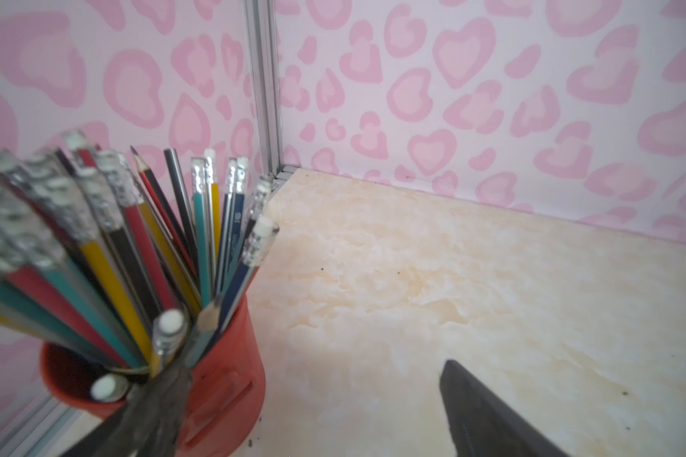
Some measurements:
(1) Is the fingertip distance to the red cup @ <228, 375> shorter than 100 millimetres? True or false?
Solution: true
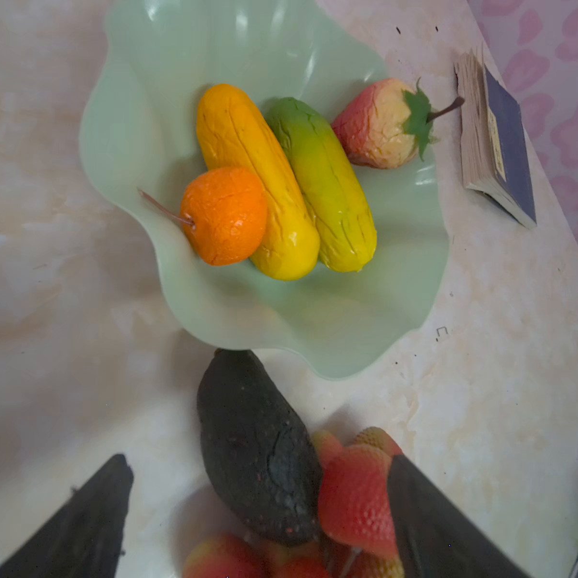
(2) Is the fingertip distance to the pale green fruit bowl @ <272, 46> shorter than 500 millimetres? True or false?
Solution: true
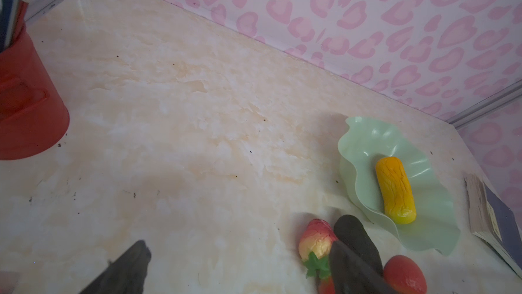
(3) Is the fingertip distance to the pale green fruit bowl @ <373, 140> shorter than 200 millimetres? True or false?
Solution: false
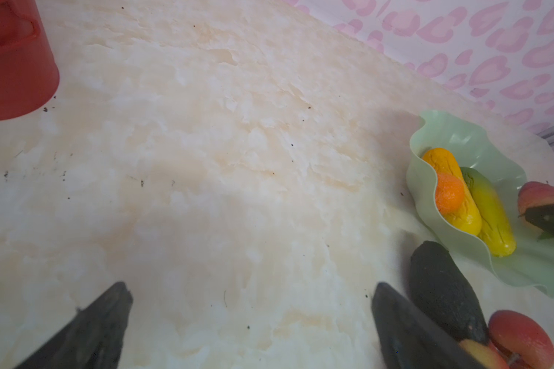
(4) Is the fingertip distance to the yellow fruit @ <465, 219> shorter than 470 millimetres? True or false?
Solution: true
